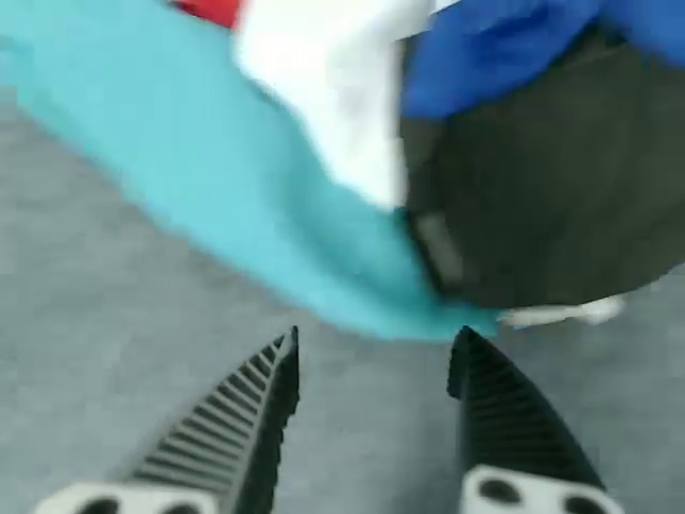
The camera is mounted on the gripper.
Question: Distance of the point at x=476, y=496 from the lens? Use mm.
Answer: 71 mm

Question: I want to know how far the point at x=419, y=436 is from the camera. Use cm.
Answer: 25.5 cm

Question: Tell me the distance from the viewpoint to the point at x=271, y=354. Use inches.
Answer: 4.5 in

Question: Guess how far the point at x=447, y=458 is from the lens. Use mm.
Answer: 251 mm

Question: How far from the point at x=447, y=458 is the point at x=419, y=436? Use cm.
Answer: 1.8 cm

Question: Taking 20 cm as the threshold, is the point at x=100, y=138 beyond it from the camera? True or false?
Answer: True

